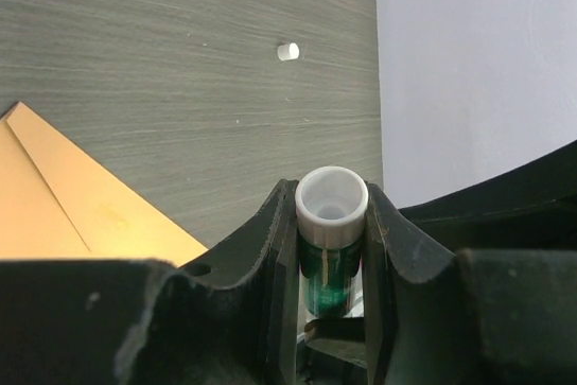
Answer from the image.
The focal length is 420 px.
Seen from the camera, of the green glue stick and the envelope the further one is the envelope.
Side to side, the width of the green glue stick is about 17 millimeters.
